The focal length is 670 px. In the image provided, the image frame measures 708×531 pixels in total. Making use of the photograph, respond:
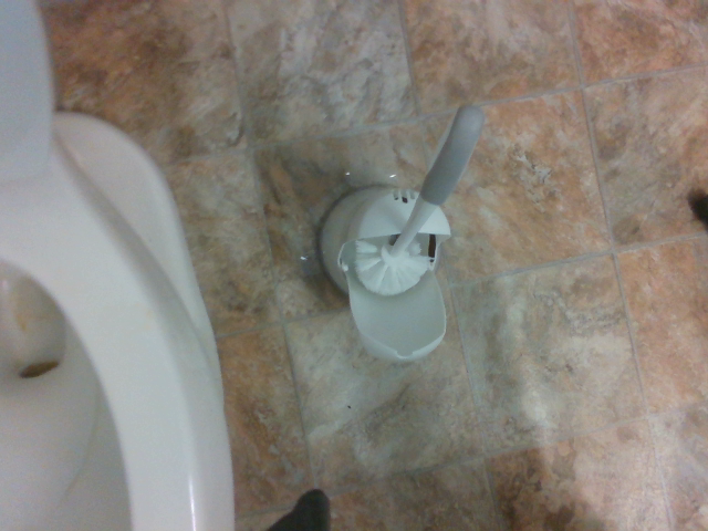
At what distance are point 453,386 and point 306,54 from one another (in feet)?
1.380

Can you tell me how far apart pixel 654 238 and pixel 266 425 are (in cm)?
50.8

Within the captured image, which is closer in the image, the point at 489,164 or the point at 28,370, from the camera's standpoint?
the point at 28,370

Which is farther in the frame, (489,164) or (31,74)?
(489,164)

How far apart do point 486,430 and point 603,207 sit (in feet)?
0.981

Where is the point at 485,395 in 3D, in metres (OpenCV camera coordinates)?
(0.150, 0.160, 0.782)

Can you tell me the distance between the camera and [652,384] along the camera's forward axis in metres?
0.802

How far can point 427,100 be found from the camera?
0.789m

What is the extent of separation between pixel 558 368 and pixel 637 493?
0.571 ft

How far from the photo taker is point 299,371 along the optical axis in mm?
763

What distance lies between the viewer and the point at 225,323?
757mm

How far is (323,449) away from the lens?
762 mm

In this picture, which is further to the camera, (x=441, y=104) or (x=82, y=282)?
(x=441, y=104)

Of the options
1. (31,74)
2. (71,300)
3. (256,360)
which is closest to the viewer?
(31,74)

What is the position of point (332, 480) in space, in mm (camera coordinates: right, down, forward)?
(-26, 252, 762)

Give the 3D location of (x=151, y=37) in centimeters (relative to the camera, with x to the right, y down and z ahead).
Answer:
(-23.0, -24.9, 76.1)

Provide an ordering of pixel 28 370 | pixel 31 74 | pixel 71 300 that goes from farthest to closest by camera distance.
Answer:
1. pixel 28 370
2. pixel 71 300
3. pixel 31 74

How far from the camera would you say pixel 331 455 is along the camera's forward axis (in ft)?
2.504

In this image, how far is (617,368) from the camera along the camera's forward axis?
2.620ft

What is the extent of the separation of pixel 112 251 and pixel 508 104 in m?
0.552

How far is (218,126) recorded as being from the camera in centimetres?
76.5

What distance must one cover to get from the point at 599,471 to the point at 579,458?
0.094 feet

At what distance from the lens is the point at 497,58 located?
2.620 ft
